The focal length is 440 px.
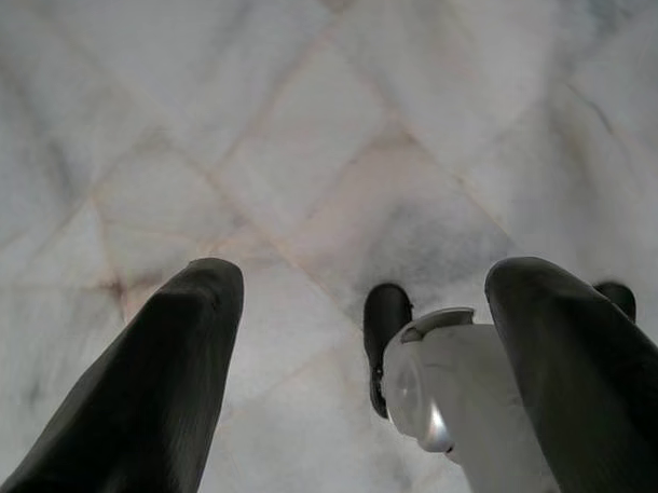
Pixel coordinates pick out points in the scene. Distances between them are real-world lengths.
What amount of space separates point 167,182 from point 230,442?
0.391 m

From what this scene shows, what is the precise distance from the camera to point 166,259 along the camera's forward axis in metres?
0.639

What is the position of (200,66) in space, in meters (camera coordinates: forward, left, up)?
(0.610, 0.178, 0.249)

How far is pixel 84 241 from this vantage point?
64.5 cm

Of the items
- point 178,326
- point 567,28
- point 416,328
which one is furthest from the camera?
point 567,28

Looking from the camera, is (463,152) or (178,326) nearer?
(178,326)

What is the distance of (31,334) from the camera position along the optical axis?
656mm

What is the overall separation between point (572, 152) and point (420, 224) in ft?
0.755

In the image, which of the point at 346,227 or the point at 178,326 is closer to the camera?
the point at 178,326

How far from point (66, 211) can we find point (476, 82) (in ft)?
2.004

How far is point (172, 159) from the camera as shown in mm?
624

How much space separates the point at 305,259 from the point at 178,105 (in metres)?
0.279

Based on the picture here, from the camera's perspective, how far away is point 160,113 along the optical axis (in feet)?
2.022

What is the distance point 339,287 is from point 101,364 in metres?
0.560

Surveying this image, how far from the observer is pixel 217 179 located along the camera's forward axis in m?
0.624

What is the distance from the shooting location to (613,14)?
0.572m

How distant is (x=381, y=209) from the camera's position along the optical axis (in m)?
0.615

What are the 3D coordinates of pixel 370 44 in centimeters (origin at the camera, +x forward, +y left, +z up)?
(59.6, -5.7, 27.5)

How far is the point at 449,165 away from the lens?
60.5 centimetres

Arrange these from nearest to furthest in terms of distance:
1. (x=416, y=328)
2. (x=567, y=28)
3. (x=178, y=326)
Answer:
1. (x=178, y=326)
2. (x=416, y=328)
3. (x=567, y=28)

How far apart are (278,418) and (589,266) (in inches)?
19.50

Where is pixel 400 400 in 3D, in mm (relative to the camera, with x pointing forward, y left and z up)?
(333, -55, -119)

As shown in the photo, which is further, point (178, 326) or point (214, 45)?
point (214, 45)
